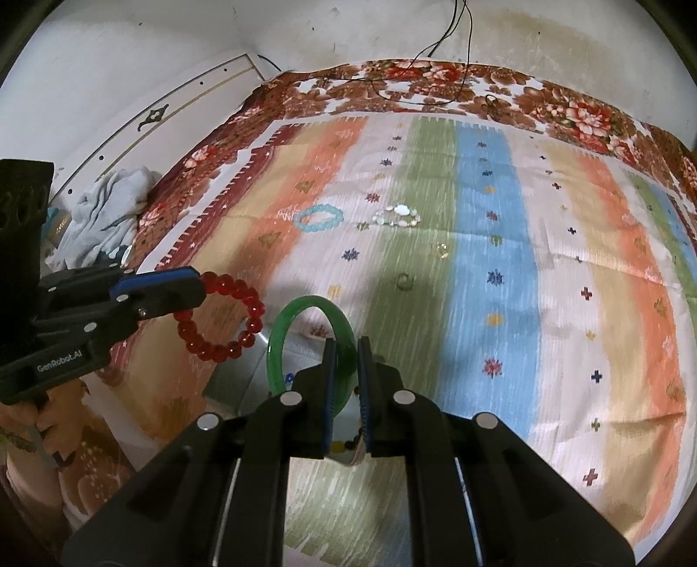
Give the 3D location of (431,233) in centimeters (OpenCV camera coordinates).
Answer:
(11.5, -6.8, 35.3)

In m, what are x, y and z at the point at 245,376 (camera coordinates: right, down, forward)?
(-0.107, 0.098, 0.253)

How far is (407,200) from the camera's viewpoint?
0.398 m

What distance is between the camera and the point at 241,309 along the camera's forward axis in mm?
325

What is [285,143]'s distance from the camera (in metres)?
0.603

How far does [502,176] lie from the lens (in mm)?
400

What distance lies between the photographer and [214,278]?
146mm

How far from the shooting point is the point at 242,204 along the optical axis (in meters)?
0.476

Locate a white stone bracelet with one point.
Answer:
[399, 216]

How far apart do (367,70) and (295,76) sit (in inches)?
12.24

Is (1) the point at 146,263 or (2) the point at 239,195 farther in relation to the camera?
(2) the point at 239,195

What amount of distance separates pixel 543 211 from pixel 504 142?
9.50 inches

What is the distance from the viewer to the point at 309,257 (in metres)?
0.363

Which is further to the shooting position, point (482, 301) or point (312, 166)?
point (312, 166)

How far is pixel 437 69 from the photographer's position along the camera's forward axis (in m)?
0.697

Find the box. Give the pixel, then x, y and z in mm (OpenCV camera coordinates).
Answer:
(244, 375), at (-108, 97, 252)

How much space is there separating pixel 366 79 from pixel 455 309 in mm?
887

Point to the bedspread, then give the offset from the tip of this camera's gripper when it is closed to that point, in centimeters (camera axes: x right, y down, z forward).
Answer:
[501, 305], offset (17.6, -0.9, 14.4)

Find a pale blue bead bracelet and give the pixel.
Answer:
[318,217]

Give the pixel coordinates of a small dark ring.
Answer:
(405,281)

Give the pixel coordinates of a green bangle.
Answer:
(305,336)

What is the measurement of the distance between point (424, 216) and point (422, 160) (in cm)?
16.3

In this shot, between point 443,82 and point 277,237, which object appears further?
point 443,82
